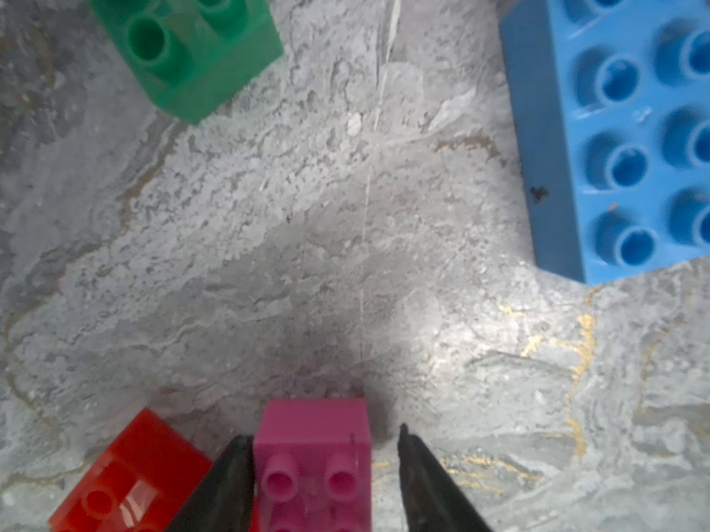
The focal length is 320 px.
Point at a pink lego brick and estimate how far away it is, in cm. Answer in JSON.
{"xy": [311, 447], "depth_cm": 8.3}
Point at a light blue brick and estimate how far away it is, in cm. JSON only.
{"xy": [628, 140], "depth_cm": 7.0}
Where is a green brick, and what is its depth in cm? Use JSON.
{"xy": [195, 46], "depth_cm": 6.8}
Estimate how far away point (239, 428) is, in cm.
10.6
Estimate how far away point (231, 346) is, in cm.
10.1
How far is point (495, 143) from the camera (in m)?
0.087
